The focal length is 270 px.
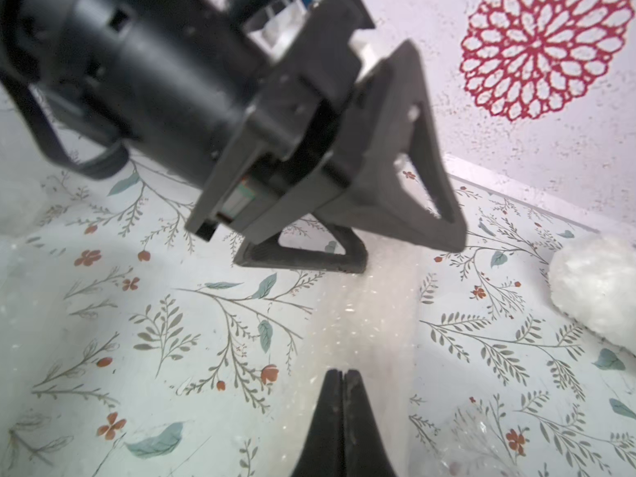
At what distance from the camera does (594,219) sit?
376mm

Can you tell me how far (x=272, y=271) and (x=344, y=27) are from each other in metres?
0.20

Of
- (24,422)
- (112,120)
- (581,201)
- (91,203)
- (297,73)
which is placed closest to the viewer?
(297,73)

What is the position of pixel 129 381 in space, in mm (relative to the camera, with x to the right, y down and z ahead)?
(-117, 84, 186)

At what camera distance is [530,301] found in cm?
25.6

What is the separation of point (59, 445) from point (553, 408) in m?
0.32

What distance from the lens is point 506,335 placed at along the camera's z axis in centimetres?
22.9

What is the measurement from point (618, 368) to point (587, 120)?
28.6 cm

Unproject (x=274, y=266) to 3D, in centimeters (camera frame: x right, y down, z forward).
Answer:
(-2.3, 1.4, 15.5)

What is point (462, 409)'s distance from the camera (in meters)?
0.19

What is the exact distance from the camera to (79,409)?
175mm

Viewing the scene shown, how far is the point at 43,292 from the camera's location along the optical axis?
21.9 cm

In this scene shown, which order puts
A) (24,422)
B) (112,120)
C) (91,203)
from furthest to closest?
(91,203) > (24,422) > (112,120)

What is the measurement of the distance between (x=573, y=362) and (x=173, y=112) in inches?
12.83

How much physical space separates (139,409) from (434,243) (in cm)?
19.2

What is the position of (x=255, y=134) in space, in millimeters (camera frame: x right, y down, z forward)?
(-14, -23, 65)

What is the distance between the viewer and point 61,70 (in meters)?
0.08

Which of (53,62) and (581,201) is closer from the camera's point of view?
(53,62)

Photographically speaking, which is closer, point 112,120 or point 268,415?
point 112,120

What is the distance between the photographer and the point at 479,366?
210 mm

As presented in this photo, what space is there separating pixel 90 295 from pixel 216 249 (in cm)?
9.0

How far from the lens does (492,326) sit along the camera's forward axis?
23.4cm
